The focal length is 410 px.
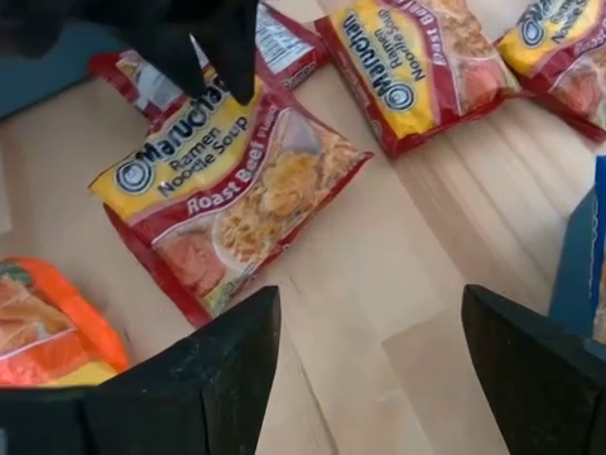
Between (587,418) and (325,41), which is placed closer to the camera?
(587,418)

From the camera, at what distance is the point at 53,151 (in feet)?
1.01

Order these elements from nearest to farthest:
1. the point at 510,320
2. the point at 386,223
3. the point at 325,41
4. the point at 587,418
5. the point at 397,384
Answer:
the point at 587,418 → the point at 510,320 → the point at 397,384 → the point at 386,223 → the point at 325,41

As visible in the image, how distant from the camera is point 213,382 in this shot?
0.06m

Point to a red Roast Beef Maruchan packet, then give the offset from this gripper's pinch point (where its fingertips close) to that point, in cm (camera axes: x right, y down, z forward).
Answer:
[229, 190], offset (-6.2, -4.1, 13.4)

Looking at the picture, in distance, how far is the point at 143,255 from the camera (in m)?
0.24

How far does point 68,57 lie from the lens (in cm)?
32.8

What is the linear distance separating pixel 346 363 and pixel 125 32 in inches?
8.15

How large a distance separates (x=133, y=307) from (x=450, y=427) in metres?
0.19

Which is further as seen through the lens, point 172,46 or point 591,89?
point 591,89

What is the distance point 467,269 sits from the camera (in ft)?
0.83

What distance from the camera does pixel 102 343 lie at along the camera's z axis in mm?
218

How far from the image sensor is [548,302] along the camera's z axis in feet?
0.79

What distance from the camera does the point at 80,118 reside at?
0.32 m

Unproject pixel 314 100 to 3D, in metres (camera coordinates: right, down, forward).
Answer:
(0.010, -0.098, 0.319)

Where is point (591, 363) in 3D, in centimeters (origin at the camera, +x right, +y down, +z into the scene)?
(4.6, 2.2, 6.1)

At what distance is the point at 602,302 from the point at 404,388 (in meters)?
0.11

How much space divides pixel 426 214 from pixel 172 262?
0.16m
